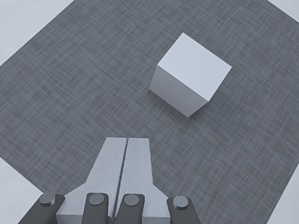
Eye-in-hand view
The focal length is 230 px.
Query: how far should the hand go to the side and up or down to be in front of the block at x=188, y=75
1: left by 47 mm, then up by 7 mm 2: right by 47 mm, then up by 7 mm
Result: 2: right by 47 mm, then up by 7 mm
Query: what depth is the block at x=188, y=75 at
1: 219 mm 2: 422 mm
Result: 1: 219 mm
